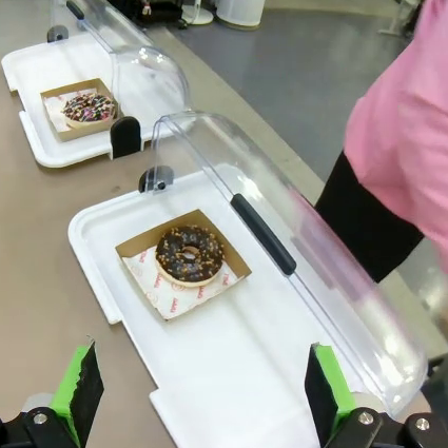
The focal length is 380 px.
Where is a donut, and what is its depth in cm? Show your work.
Location: (189, 251)
Edge pixels: (155, 256), (222, 256)
Size in pixels = 222 − 155 = 67 px
Physical size ≈ 9.2 cm
Distance = focal length × physical size ÷ size in pixels = 380 × 9.2 ÷ 67 = 52.2 cm
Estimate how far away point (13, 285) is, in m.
0.489
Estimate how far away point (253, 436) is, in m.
0.417
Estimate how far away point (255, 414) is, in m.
0.433
